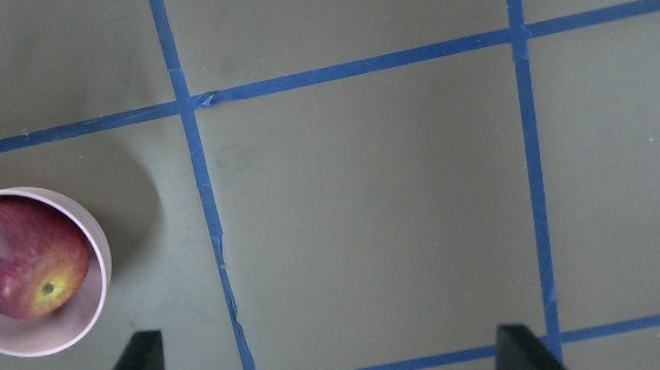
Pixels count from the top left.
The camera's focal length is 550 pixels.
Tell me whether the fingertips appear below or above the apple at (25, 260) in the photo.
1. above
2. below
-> 2. below
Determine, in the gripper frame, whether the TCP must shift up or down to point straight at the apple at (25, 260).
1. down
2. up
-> 1. down
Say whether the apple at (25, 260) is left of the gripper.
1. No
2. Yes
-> 2. Yes
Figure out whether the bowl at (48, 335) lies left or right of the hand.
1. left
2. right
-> 1. left
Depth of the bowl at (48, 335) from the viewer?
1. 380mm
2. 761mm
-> 1. 380mm
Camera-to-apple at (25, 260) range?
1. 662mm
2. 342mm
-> 2. 342mm
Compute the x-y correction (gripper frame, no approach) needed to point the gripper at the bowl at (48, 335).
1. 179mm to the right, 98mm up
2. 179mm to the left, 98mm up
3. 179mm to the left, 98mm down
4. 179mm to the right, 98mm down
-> 3. 179mm to the left, 98mm down
